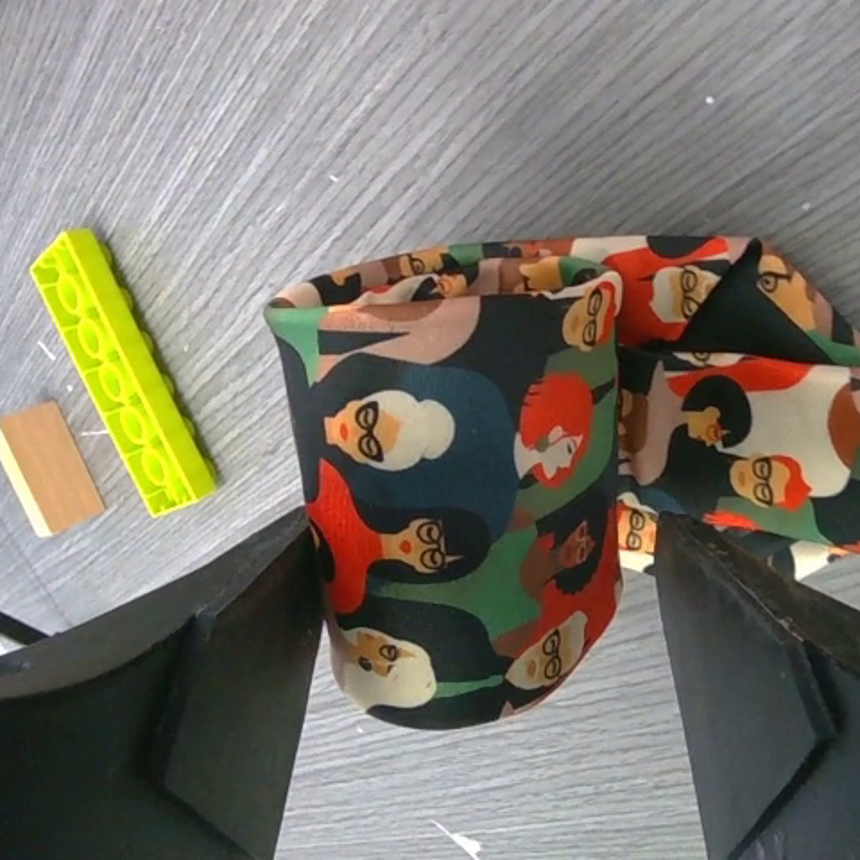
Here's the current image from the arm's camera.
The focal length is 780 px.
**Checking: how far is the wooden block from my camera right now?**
0.309 m.

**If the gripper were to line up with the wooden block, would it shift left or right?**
Left.

